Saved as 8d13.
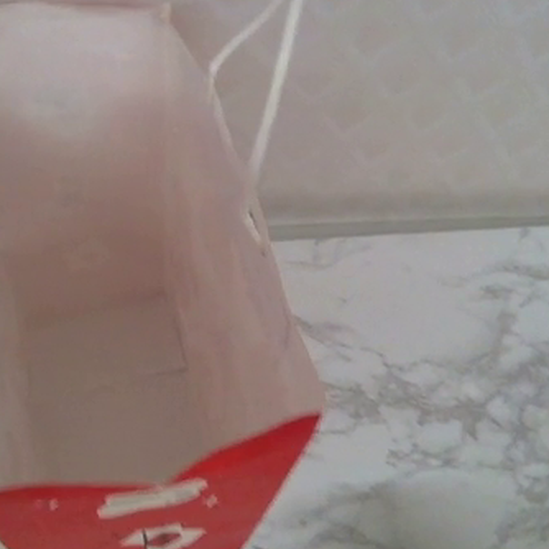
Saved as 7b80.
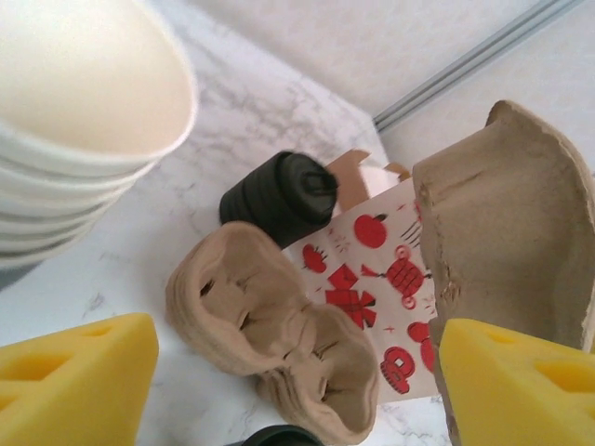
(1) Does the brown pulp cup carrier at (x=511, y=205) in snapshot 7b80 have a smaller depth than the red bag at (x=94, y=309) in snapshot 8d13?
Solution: Yes.
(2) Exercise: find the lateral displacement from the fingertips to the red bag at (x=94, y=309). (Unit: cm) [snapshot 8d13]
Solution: 13.9 centimetres left.
